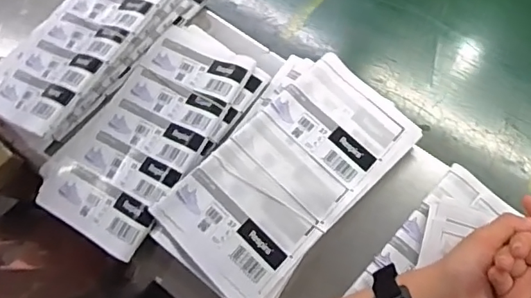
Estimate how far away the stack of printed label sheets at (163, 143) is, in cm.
55.1
